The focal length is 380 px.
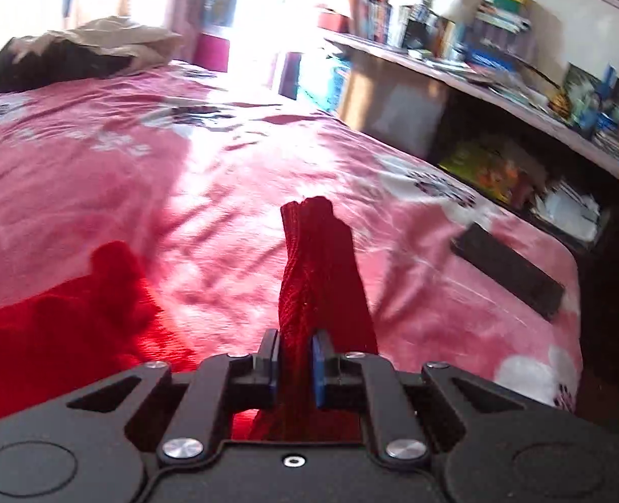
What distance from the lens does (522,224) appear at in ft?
1.852

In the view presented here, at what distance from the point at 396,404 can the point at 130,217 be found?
0.345 metres

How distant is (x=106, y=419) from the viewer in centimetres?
6.2

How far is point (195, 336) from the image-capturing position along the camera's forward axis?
271 millimetres

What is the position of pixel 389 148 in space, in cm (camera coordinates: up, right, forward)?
(19.3, 15.1, 68.4)

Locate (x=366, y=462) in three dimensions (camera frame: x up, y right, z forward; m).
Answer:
(-0.037, 0.010, 0.058)

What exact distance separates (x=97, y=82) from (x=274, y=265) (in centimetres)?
73.1

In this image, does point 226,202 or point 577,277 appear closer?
point 226,202

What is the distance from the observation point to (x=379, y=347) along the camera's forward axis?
0.306 metres

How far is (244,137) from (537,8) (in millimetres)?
1405

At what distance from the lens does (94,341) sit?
224 millimetres

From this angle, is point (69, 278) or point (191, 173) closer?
point (69, 278)

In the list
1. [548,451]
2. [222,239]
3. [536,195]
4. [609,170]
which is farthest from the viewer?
[536,195]

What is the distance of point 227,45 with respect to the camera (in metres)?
1.830

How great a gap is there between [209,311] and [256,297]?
4.3cm

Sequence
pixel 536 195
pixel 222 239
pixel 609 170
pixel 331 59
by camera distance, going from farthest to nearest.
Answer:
pixel 331 59
pixel 536 195
pixel 609 170
pixel 222 239

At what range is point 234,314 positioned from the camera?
29.6 cm

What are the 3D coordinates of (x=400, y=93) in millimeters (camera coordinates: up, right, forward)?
(523, 306, 1157)

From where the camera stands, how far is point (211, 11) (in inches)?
70.62

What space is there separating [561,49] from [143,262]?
1613 mm

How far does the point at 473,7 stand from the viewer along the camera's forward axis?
1.191 metres

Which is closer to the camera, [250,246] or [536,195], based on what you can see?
[250,246]

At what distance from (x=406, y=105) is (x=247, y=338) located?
3.581ft
